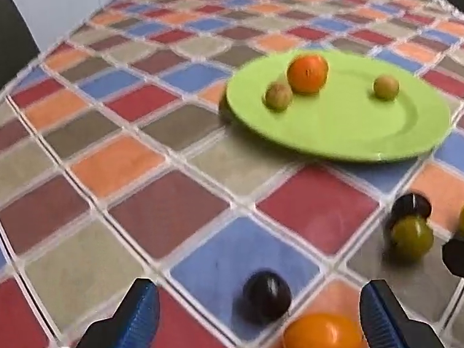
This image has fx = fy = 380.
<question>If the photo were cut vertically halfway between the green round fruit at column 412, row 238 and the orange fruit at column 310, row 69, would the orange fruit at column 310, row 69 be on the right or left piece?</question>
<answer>left</answer>
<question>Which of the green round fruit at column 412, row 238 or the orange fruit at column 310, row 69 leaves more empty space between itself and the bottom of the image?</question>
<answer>the orange fruit</answer>
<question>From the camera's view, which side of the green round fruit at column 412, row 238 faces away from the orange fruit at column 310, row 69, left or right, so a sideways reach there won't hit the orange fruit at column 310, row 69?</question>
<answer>right</answer>
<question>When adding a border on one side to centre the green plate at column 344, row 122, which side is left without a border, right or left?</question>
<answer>left</answer>
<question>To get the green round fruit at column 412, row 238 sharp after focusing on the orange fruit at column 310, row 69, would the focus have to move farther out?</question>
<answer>no</answer>
